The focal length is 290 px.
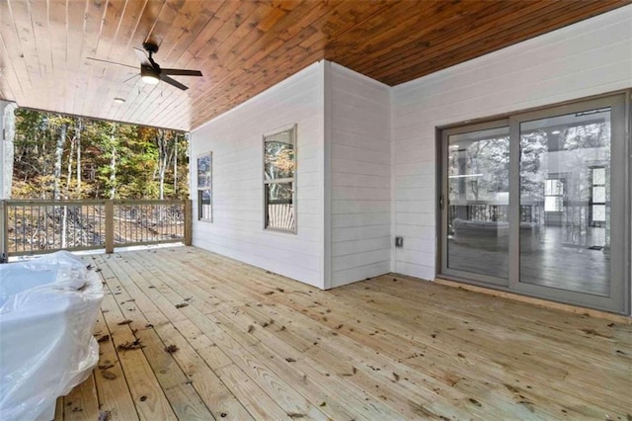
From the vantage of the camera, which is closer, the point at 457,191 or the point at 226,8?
the point at 226,8

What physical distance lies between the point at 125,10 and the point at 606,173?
4.73 m

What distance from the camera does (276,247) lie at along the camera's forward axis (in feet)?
14.2

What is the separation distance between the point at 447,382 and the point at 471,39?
321 cm

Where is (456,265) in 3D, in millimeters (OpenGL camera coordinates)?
(1851, -721, -3760)

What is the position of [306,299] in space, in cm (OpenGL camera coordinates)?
(-10, -99, -316)

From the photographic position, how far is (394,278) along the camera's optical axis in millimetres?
4004

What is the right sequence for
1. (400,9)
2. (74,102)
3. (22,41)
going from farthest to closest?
(74,102), (22,41), (400,9)

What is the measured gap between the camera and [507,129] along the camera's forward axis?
332cm

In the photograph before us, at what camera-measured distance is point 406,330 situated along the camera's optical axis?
241cm

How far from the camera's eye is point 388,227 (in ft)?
14.0

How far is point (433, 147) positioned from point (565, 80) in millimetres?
1431

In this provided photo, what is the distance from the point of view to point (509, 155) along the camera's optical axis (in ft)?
10.8

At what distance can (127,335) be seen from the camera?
2.33 metres

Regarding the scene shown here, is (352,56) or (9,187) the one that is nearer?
(352,56)

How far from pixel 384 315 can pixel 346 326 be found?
0.45 meters

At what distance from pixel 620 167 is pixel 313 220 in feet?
10.0

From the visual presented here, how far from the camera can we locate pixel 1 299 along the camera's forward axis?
1747 mm

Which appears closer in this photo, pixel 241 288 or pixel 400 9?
pixel 400 9

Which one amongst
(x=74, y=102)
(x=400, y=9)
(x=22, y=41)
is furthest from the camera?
(x=74, y=102)

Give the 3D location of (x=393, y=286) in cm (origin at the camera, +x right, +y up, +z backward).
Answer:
(99, -96, -365)

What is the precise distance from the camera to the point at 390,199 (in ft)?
14.1

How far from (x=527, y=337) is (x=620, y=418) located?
2.91ft
